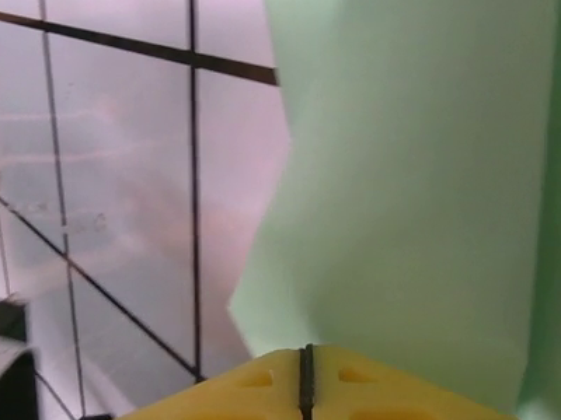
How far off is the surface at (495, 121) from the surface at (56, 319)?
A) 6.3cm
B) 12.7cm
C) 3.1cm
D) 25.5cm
D
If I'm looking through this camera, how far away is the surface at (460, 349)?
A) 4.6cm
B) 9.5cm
B
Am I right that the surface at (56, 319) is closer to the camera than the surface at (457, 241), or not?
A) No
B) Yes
A
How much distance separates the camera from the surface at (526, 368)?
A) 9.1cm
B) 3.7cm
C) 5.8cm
A
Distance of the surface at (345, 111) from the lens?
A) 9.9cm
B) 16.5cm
A
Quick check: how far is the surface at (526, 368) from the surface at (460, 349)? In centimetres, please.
1.1cm
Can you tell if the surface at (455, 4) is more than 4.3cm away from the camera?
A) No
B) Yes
B
